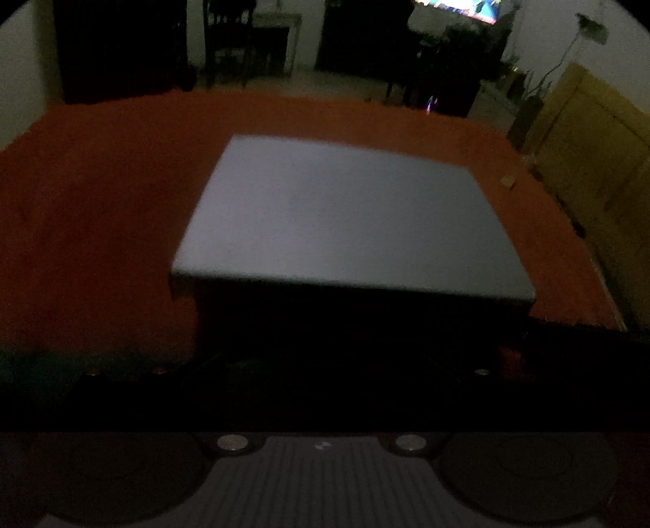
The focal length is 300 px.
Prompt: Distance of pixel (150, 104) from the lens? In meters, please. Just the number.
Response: 0.75

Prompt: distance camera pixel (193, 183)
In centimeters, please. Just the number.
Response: 51

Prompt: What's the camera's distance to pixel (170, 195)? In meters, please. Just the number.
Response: 0.48

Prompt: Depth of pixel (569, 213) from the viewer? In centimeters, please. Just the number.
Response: 75

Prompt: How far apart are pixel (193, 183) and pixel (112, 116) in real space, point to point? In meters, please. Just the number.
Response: 0.60

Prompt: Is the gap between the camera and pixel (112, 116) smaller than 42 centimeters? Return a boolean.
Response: false

